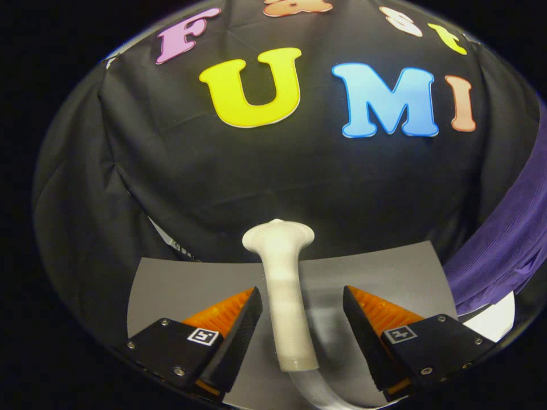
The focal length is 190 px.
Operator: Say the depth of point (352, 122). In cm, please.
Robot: 51.3 centimetres
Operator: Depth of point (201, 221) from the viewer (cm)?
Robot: 76.1 centimetres
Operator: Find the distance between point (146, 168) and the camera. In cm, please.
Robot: 57.6 centimetres
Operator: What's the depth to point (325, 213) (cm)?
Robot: 75.0 centimetres
